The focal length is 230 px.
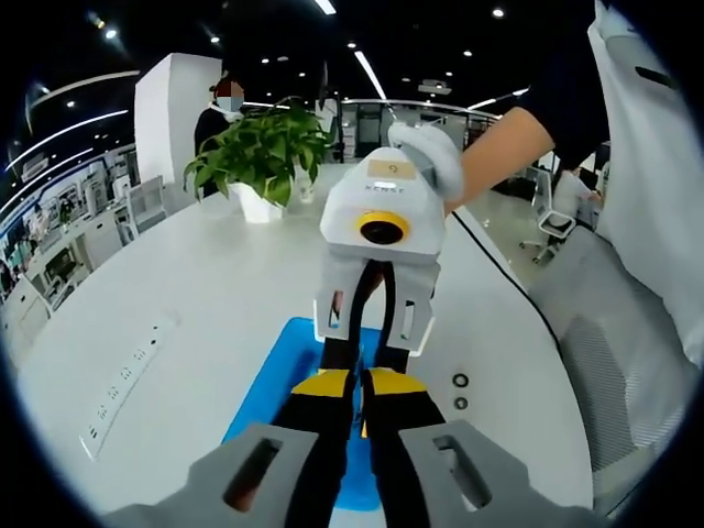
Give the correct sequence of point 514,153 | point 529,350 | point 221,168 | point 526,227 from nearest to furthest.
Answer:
1. point 514,153
2. point 529,350
3. point 221,168
4. point 526,227

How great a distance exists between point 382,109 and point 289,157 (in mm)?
5805

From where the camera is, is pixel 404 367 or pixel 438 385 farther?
pixel 438 385

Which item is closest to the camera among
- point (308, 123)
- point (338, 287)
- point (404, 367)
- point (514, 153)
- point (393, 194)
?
point (393, 194)

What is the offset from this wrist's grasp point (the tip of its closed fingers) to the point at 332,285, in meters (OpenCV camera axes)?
(-0.020, -0.045, 0.046)

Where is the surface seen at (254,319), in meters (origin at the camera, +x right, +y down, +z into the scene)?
(-0.145, 0.076, 0.302)

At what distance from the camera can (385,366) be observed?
5.49 inches

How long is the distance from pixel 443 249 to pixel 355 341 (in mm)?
386

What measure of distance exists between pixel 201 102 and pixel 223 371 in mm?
3456

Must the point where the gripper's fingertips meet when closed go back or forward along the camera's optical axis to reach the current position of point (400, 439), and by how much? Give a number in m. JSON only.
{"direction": "back", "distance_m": 0.066}

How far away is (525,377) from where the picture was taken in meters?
0.20

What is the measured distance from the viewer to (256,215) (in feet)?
1.97

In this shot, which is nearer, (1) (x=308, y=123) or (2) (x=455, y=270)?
(2) (x=455, y=270)

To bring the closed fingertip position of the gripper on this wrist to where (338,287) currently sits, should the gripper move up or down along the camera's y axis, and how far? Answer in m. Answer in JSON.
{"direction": "up", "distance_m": 0.043}

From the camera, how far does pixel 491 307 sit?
1.039 ft

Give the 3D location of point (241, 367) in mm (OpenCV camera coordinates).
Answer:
(-136, 121, 231)

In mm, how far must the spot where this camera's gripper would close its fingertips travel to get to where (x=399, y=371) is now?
36

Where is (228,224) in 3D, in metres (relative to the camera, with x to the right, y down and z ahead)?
(-0.390, -0.125, 0.623)

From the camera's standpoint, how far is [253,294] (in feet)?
1.15

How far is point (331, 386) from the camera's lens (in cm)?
9.4

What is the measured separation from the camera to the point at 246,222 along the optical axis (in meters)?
0.62

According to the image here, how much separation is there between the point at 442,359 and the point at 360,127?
6.17 meters

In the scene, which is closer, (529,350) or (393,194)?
(393,194)

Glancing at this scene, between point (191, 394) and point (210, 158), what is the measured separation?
50.3 cm

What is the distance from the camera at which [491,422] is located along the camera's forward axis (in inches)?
6.56

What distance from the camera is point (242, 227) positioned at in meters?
0.60

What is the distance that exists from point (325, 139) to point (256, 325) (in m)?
0.48
